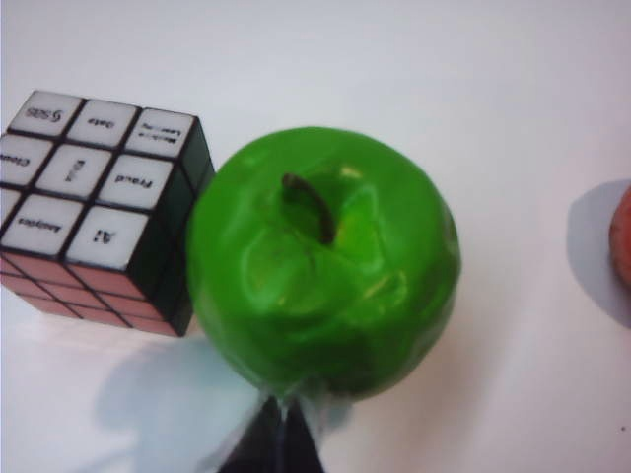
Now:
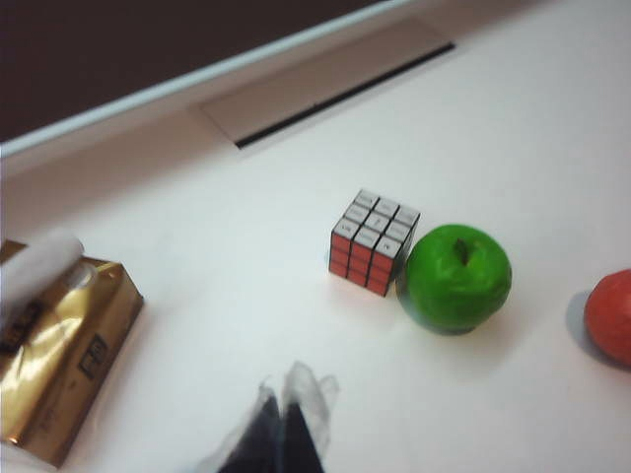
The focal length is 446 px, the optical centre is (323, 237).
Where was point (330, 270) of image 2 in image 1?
[37, 308]
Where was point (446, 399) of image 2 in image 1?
out of view
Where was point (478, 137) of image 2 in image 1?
out of view
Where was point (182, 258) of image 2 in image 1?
out of view
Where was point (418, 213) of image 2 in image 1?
[193, 118]
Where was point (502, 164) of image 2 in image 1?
out of view
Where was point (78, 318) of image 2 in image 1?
out of view
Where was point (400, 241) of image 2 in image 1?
[146, 211]
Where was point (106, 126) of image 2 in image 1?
out of view
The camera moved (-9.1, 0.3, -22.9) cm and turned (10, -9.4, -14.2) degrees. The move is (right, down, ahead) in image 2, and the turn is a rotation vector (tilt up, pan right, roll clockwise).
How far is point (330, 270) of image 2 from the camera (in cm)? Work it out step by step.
Match in image 1: (37, 308)
Lens distortion: small
Without the rotation = (37, 308) rotated by (-10, 9.4, 14.2) degrees = (107, 319)
Shift in x = 107 − 330 = -223 px
Pixels from centre = 107 − 323 = -216 px
Depth = (focal length × move right − pixels from centre × move ahead) ÷ shift = (446 × (-9.1) − (-216) × (-22.9)) ÷ (-223) = (-4058.6 − 4946.4) ÷ (-223) = -9005 ÷ (-223) = 40.4 cm
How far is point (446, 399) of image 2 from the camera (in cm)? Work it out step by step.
Match in image 1: out of view, so can't triangulate
Depth by eye ≈ 34.3 cm
